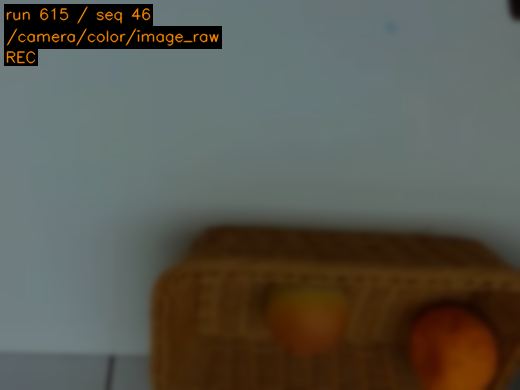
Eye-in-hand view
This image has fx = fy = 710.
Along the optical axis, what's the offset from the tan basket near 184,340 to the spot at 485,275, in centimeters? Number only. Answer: -10.3
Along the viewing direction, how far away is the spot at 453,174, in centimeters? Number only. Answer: 51.8
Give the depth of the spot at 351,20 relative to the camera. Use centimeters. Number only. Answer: 42.2
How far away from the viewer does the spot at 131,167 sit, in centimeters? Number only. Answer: 49.9
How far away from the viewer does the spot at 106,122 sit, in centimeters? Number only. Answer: 47.0
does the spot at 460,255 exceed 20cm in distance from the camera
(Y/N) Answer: Y
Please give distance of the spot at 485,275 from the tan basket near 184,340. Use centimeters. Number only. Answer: 25.0
